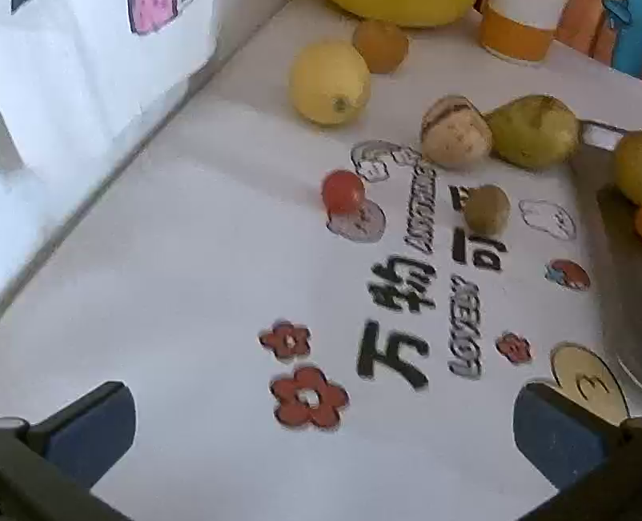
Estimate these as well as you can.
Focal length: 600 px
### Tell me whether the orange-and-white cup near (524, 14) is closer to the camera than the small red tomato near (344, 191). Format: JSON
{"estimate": false}

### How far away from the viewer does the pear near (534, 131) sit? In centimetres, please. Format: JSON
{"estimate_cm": 37.2}

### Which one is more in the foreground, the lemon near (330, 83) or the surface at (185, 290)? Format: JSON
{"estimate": "surface at (185, 290)"}

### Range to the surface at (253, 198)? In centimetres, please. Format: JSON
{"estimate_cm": 31.7}

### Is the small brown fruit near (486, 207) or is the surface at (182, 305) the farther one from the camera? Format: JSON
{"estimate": "small brown fruit near (486, 207)"}

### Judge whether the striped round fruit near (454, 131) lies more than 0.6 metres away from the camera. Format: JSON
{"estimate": false}

